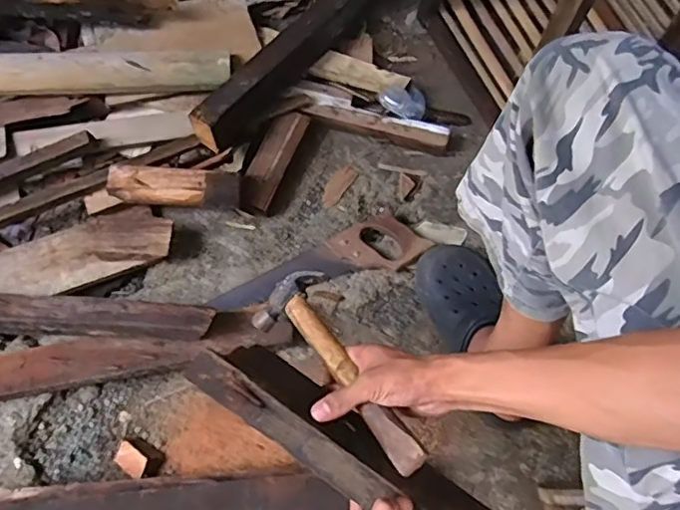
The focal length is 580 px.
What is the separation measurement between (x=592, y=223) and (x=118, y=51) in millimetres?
791

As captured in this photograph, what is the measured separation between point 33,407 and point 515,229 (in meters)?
0.728

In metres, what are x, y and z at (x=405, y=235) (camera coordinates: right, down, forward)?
(0.099, -0.030, 0.874)

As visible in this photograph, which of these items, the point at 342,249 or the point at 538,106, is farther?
the point at 342,249

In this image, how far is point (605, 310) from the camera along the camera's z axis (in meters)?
0.479

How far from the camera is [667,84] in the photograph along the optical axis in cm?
44.2

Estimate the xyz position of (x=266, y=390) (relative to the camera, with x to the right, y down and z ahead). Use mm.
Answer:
(-66, 122, 515)

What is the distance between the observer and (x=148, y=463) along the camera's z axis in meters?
0.814

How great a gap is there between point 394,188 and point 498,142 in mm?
365

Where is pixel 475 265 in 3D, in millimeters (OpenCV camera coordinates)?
(197, 15, 839)

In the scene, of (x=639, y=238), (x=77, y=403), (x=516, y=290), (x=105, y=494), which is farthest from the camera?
(x=77, y=403)

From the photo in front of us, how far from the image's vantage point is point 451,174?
947 mm

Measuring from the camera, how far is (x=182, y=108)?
0.955 metres

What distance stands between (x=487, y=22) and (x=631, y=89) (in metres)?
0.623

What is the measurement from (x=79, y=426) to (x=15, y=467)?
9.5cm

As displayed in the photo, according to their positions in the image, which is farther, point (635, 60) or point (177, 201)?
point (177, 201)

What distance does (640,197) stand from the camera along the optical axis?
430 millimetres

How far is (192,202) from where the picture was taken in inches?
35.15

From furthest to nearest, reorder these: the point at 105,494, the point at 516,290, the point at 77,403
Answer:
the point at 77,403 > the point at 105,494 > the point at 516,290

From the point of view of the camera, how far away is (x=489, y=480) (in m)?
0.797

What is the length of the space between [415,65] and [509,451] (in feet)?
2.127

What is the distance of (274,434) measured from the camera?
523 mm

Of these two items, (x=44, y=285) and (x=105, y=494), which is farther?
(x=44, y=285)
